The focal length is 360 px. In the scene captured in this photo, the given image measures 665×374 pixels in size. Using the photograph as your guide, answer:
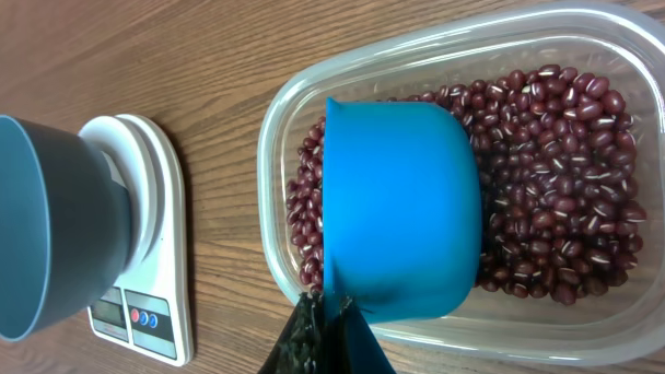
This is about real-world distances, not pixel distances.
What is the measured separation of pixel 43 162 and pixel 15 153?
109 mm

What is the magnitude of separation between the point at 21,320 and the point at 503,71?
0.38 meters

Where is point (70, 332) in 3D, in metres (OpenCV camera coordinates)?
(-0.321, 0.179, 0.434)

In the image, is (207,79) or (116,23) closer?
(207,79)

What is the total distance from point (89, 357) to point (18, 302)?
0.15 metres

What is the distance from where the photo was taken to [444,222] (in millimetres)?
101

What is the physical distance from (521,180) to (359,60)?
82 mm

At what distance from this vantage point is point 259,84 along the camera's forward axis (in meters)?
0.27

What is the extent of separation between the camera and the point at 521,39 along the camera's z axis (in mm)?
119

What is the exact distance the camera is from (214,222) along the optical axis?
29.4 cm

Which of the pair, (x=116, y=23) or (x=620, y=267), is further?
(x=116, y=23)

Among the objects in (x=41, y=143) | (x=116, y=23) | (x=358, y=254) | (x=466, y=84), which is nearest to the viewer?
(x=358, y=254)

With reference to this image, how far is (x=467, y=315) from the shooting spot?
0.605 ft

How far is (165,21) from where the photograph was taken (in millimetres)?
326

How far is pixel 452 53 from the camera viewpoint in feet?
0.43

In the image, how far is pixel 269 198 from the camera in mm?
169

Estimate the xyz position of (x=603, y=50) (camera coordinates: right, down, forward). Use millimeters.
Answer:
(85, -43, 110)

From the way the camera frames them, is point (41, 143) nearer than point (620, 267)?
No

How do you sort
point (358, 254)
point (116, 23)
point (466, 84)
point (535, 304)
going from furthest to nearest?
1. point (116, 23)
2. point (535, 304)
3. point (466, 84)
4. point (358, 254)

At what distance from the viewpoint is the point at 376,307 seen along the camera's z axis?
4.04 inches

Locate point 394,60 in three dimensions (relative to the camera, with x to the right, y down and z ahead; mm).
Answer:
(24, -49, 138)

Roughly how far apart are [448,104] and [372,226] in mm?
84

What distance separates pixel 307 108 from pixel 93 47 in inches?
14.35
